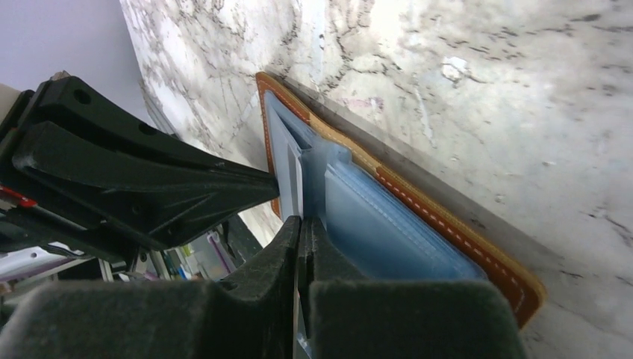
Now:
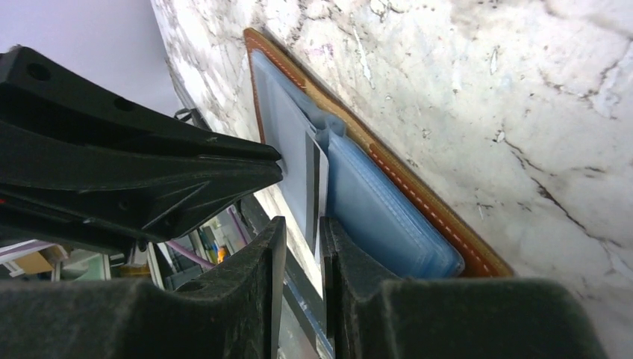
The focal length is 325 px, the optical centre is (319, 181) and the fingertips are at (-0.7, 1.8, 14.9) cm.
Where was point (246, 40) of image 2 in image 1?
[257, 82]
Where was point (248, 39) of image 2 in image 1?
[260, 81]
